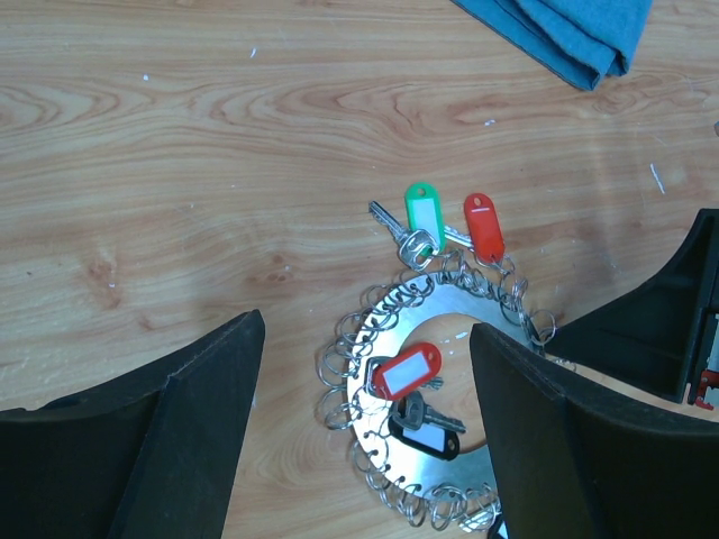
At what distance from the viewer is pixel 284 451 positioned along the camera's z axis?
243 millimetres

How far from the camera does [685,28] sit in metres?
0.384

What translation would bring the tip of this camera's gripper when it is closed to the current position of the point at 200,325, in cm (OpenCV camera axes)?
(-9.0, 1.0, 9.0)

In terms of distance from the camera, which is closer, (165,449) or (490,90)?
(165,449)

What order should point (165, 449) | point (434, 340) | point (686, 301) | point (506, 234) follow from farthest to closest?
point (506, 234), point (434, 340), point (686, 301), point (165, 449)

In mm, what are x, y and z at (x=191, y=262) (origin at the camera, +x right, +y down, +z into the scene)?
(-97, -6, 242)

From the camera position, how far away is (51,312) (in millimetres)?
220

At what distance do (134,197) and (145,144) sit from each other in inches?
1.22

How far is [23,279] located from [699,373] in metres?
0.342

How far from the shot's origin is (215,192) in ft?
0.822

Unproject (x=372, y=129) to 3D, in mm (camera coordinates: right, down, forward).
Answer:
(4, -93, 284)

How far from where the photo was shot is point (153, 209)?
0.240 metres

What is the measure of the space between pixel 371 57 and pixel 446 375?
214 mm

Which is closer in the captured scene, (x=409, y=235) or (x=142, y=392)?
(x=142, y=392)

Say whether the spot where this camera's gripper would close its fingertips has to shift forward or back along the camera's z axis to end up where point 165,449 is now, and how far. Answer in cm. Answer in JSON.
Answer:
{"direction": "back", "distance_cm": 6.9}

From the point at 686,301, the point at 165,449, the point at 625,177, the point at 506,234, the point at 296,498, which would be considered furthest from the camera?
the point at 625,177

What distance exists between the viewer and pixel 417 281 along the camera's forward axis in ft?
0.905

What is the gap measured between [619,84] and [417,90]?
0.182m

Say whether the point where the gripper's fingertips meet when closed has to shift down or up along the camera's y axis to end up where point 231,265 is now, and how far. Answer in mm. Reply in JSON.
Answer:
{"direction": "up", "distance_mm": 23}

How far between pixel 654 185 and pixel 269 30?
313 millimetres

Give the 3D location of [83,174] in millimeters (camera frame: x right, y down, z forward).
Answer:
(-151, -53, 232)

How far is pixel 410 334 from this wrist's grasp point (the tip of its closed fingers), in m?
0.128

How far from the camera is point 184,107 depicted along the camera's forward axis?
0.826ft

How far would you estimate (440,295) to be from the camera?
0.279 metres

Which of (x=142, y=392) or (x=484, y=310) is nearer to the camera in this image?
(x=142, y=392)

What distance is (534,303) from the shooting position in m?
0.302

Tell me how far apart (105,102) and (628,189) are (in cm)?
36.5
